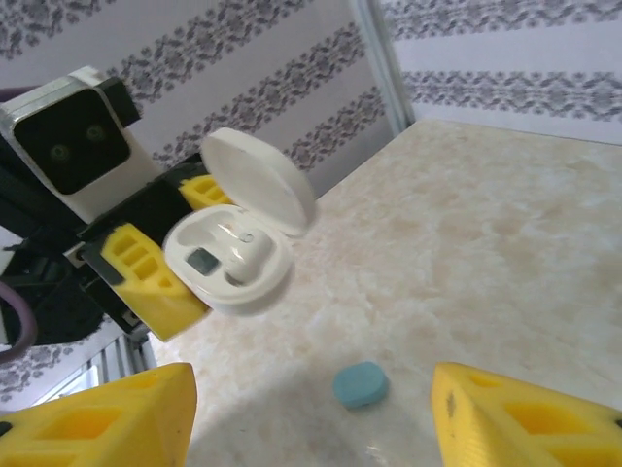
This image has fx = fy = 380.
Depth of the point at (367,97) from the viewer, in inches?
The point at (367,97) sits 32.0 in from the camera.
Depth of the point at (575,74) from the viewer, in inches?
The point at (575,74) sits 20.4 in from the camera.
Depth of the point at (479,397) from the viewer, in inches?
The point at (479,397) sits 2.8 in from the camera.
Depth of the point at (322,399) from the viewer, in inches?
The point at (322,399) sits 17.4 in from the camera.
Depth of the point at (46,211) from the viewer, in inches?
The point at (46,211) sits 8.9 in from the camera.
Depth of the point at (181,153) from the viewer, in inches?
The point at (181,153) sits 25.9 in from the camera.
